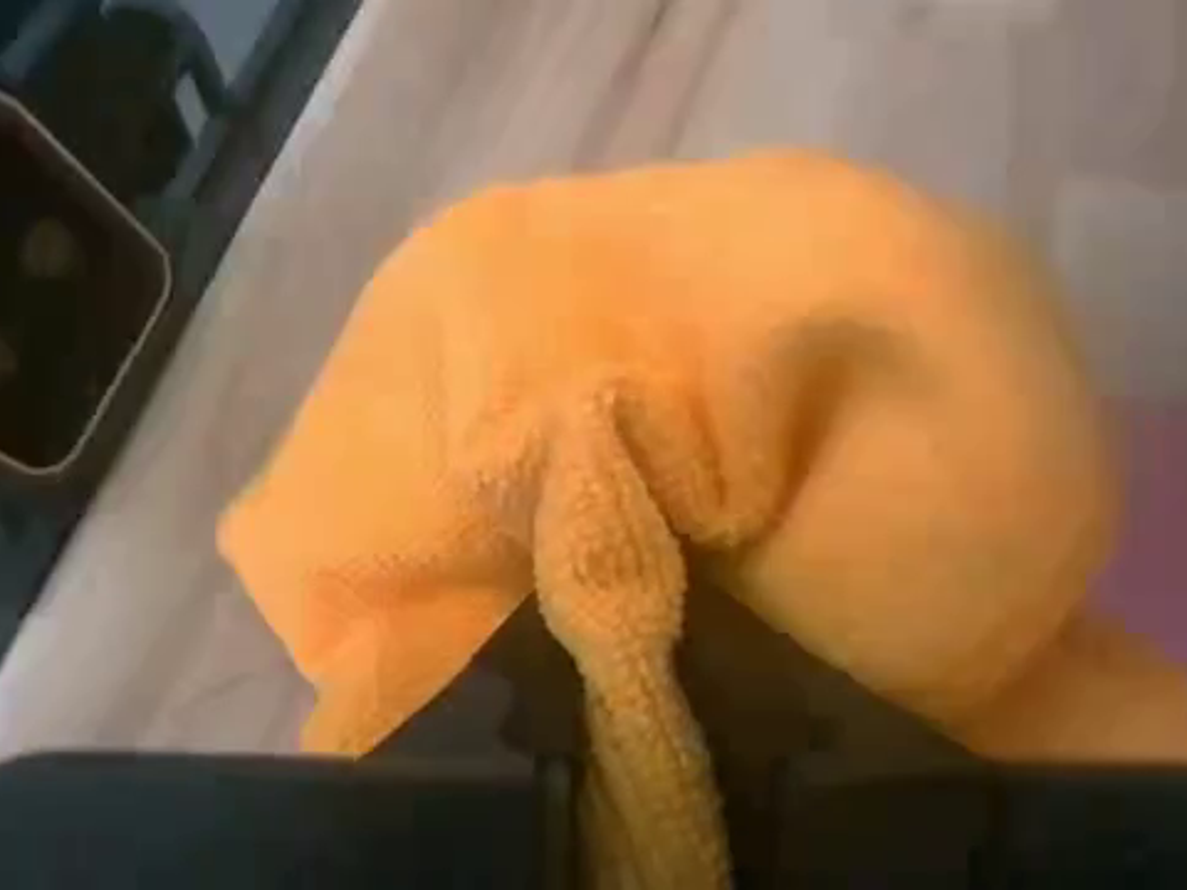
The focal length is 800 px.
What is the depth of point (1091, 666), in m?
0.09
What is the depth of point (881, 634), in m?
0.09
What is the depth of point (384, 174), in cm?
13.3
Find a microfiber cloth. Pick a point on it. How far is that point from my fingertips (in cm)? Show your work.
Where the fingertips would meet: pixel (615, 586), depth: about 10.9 cm
Microfiber cloth: pixel (720, 367), depth: about 9.0 cm
Ahead = object depth - fingertip depth = 9.0 - 10.9 = -1.9 cm
Right of the fingertips: about 1.0 cm
Down from the fingertips: about -2.8 cm
Total distance = sqrt(ahead^2 + right^2 + down^2) = sqrt((-1.9)^2 + 1.0^2 + (-2.8)^2) = 3.5 cm
